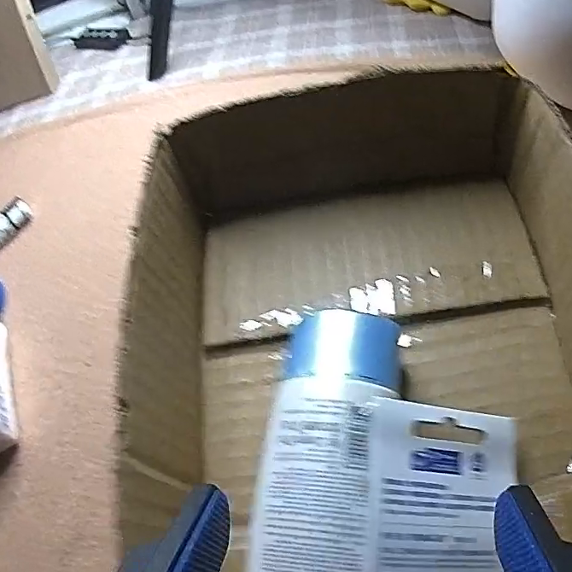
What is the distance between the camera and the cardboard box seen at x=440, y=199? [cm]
Its depth is about 24.6 centimetres.
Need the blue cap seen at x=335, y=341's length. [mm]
That's around 41 millimetres.
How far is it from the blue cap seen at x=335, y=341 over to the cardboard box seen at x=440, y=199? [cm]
They're about 10.2 centimetres apart.
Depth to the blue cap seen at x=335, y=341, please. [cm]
Depth: 19.1 centimetres.
